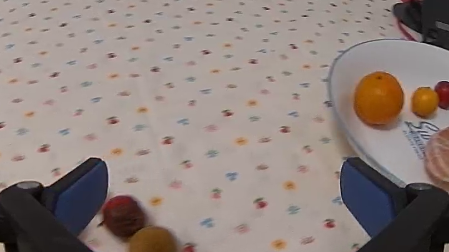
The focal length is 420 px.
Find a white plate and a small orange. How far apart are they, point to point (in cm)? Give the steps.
White plate: pixel (392, 149), depth ≈ 29.4 cm
Small orange: pixel (379, 99), depth ≈ 29.9 cm
Difference across the image ≈ 4.0 cm
Depth difference = 29.9 − 29.4 = 0.5 cm
Total distance = √(difference across the image² + depth difference²) = √(4.0² + 0.5²) = 4.0 cm
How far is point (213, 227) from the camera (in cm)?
23.3
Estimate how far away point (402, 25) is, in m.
0.49
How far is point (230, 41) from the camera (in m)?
0.41
